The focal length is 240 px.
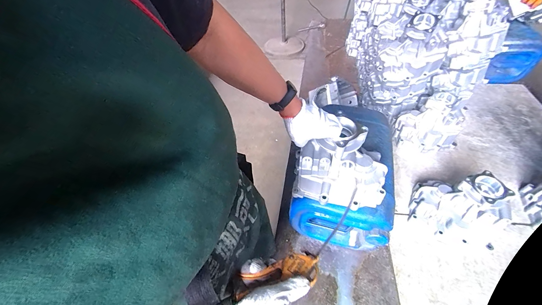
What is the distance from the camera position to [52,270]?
4.75 inches

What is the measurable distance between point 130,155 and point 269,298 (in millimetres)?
247

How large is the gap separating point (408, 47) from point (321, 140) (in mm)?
661

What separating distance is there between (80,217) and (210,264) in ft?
0.560

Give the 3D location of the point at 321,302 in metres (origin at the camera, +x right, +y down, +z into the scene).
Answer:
(0.140, 0.412, 0.649)

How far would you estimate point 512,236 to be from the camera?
0.722 meters

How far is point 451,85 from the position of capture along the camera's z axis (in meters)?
0.996

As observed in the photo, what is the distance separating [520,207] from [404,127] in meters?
0.440

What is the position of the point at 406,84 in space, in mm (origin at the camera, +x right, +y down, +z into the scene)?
(544, -271, 943)

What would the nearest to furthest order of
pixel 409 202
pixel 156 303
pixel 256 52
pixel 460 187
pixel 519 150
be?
pixel 156 303, pixel 256 52, pixel 460 187, pixel 409 202, pixel 519 150

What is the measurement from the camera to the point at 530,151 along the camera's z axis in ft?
2.982

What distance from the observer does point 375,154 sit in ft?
2.006

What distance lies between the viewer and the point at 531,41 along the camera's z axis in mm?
1046

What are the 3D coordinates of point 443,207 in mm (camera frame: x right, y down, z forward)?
(525, 168, 717)

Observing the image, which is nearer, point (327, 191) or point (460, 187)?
point (327, 191)

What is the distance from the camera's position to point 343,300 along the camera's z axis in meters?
0.650

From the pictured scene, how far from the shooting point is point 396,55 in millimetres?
910

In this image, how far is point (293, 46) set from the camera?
256.5 centimetres

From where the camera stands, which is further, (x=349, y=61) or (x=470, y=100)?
(x=349, y=61)

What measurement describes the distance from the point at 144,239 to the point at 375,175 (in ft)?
1.736

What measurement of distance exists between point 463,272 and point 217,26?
2.861 ft

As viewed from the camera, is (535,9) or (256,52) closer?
(256,52)

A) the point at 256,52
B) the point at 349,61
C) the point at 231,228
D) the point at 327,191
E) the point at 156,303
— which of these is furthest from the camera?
the point at 349,61
